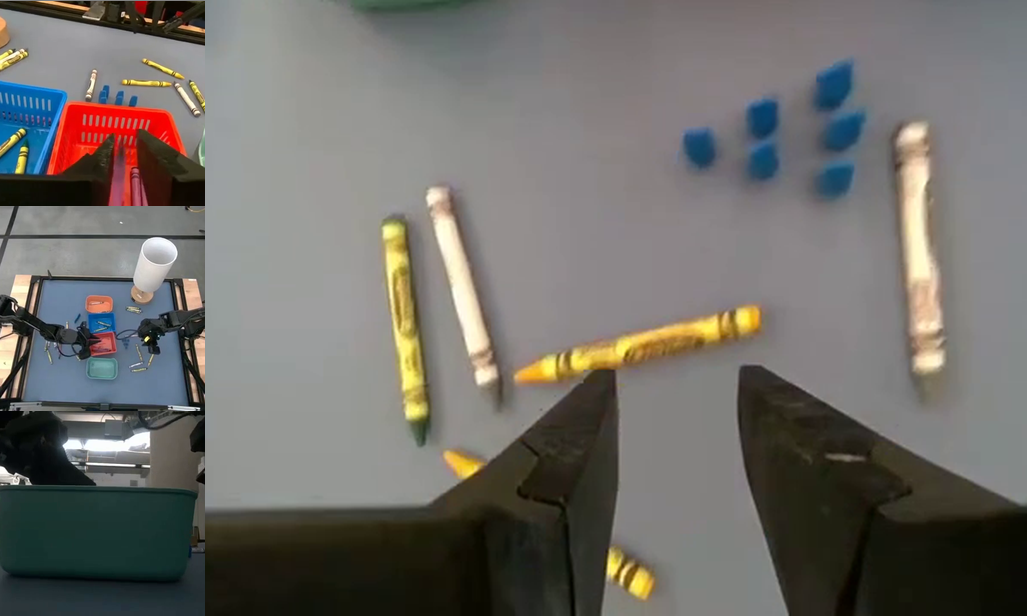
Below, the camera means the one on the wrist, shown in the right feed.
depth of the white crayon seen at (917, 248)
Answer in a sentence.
It's roughly 17.2 centimetres from the lens.
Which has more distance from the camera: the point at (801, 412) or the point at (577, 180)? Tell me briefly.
The point at (577, 180), by depth.
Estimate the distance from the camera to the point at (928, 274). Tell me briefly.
17.1 centimetres or so.
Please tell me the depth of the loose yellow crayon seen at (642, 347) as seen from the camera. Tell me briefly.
Somewhere near 19.5 centimetres.
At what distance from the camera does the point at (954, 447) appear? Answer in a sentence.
That's 17.3 centimetres.
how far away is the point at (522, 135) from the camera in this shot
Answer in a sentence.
It's roughly 21.5 centimetres from the lens.
